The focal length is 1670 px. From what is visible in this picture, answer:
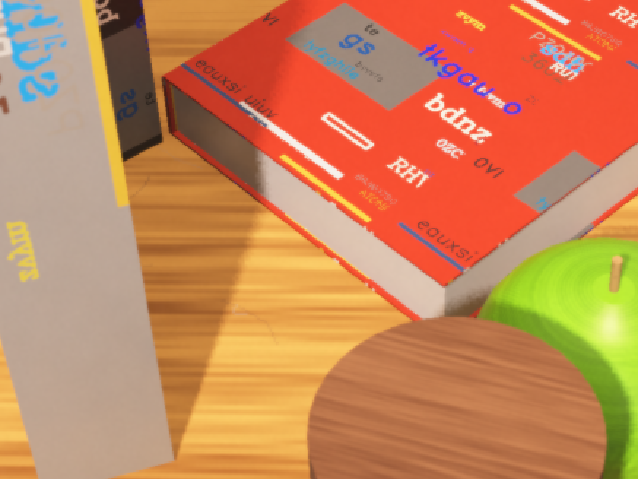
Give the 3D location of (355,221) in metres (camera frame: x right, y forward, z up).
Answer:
(0.010, 0.468, 0.005)

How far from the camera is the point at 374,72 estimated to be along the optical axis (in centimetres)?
51.0

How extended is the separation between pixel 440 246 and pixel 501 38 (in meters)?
0.091

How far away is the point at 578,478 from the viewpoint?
327 millimetres

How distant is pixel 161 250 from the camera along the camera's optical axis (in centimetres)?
49.7

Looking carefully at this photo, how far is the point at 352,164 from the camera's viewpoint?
1.584 feet

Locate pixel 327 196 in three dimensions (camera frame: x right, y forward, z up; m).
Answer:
(0.002, 0.474, 0.012)

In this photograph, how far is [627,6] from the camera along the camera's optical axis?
527mm

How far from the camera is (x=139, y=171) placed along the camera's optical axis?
520 mm

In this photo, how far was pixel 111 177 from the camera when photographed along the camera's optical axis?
365 mm

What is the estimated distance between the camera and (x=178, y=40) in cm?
56.3

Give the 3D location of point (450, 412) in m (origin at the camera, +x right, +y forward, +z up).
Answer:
(0.027, 0.339, -0.035)

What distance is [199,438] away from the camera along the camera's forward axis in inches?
17.66
